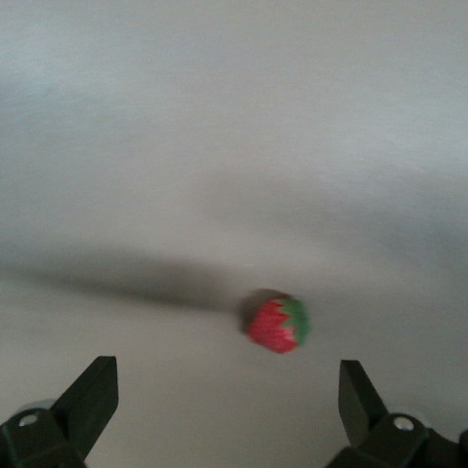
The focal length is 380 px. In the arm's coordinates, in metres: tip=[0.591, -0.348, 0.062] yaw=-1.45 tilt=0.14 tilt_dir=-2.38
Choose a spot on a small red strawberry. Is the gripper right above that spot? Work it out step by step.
Small red strawberry: at (279, 327)
Where the gripper would land: (226, 318)
Offset right in the picture ≈ 0.029 m
Offset up in the picture ≈ 0.001 m
Picture right, in the arm's axes = (cos(yaw), sin(yaw)) = (cos(-1.45), sin(-1.45)) = (0.121, -0.993)
Picture up, in the arm's axes = (-sin(yaw), cos(yaw)) = (0.993, 0.121)
Move = offset right * picture right + offset up * picture up = 0.029 * (0.121, -0.993) + 0.001 * (0.993, 0.121) = (0.005, -0.029) m
New position = tip + move = (0.591, -0.348) + (0.005, -0.029) = (0.596, -0.377) m
Length of the move = sqrt(0.005^2 + (-0.029)^2) = 0.029 m
Lined up (within 0.02 m)? 0.029 >= 0.02, so no
